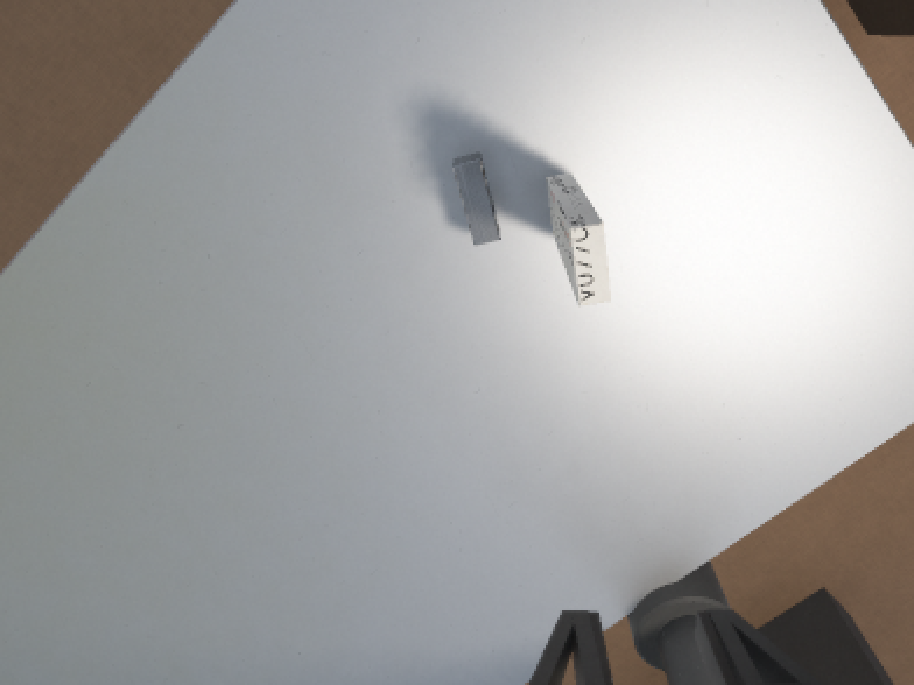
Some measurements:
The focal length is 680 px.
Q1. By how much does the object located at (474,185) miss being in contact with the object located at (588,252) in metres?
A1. 0.035

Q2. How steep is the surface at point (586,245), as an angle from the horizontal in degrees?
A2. 1

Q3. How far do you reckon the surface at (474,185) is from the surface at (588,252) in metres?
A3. 0.113

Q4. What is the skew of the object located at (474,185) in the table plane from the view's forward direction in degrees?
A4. 19

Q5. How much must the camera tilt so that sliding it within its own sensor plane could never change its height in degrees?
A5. 25

